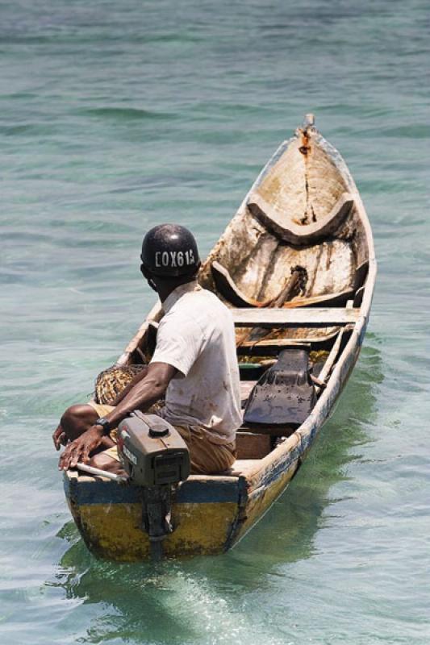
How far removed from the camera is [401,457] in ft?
49.3

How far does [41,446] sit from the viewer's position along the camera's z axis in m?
15.8

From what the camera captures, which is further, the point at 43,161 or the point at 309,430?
the point at 43,161

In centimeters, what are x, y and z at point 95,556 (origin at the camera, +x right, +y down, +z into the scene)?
(-60, 117, 1169)

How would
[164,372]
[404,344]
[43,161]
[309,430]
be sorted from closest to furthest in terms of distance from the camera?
[164,372] < [309,430] < [404,344] < [43,161]

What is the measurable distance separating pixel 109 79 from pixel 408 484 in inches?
1286

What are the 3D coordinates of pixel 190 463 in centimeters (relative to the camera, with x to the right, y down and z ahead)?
(-12, 67, 1113)

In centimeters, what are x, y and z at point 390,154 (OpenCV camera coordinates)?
(261, -251, 3487)

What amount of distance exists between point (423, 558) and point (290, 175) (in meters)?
11.4

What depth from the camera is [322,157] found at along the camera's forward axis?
23.4 m

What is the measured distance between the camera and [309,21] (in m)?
54.8

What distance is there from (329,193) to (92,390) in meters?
5.63

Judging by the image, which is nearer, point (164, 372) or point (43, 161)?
point (164, 372)

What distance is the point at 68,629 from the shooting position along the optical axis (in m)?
11.0

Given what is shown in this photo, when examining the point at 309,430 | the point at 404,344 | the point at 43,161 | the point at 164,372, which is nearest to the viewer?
the point at 164,372

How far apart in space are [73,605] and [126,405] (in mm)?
1242

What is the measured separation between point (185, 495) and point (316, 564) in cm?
129

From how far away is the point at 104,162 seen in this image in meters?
34.9

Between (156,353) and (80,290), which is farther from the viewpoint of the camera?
(80,290)

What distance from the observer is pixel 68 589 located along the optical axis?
462 inches

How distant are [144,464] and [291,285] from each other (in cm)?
1005

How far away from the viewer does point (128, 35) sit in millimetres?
53531

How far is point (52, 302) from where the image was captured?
22.5m
